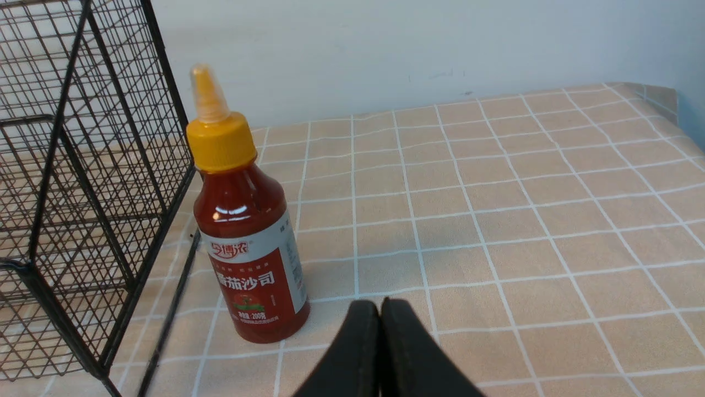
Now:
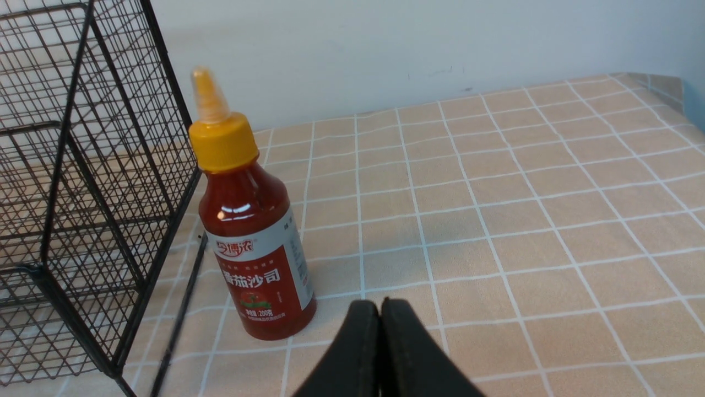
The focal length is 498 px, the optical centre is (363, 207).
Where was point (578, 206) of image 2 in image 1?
[574, 215]
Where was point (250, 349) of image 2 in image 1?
[241, 353]
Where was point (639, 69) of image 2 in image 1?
[635, 80]
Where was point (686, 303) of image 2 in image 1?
[680, 316]
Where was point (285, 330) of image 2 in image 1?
[278, 333]
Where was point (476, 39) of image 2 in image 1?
[475, 45]
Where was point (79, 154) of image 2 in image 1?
[71, 148]
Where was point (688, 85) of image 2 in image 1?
[683, 97]
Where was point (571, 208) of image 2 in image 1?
[566, 217]
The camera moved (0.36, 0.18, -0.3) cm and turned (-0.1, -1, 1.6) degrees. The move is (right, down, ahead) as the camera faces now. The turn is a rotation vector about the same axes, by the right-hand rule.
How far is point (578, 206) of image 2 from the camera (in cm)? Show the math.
Same point in image 1: (574, 215)
Lens distortion: small
Corrected for the turn = (574, 215) rotated by (0.1, 1, -1.6) degrees = (584, 208)
Parallax in x = 584 - 578 = 6 px, too small to triangulate
Depth ≈ 38.7 cm
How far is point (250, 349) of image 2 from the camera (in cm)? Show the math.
Same point in image 1: (241, 353)
Lens distortion: small
Corrected for the turn = (241, 353) rotated by (0.1, 1, -1.6) degrees = (254, 355)
Parallax in y = 355 - 349 = 6 px, too small to triangulate
Depth ≈ 32.0 cm
